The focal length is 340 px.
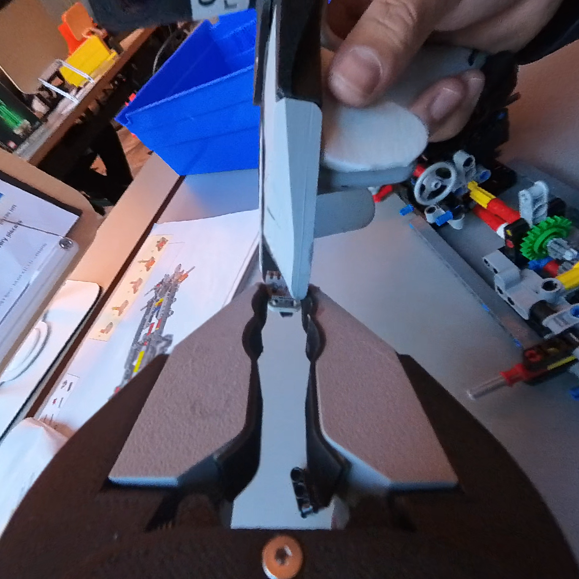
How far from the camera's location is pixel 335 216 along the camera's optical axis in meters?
0.176

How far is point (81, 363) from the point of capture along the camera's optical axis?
0.344 meters

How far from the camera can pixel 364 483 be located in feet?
0.205

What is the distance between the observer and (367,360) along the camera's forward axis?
0.299 feet

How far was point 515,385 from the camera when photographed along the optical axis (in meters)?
0.154

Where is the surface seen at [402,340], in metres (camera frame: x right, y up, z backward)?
(0.065, -0.031, -0.195)

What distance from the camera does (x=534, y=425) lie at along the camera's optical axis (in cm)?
14.1

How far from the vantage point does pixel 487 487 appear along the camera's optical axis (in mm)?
60

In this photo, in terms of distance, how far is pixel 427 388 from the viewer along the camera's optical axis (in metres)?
0.083

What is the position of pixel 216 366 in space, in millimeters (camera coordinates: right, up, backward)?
(-19, -21, -88)

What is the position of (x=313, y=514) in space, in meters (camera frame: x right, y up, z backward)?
(0.012, -0.113, -0.160)

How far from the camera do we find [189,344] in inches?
3.80
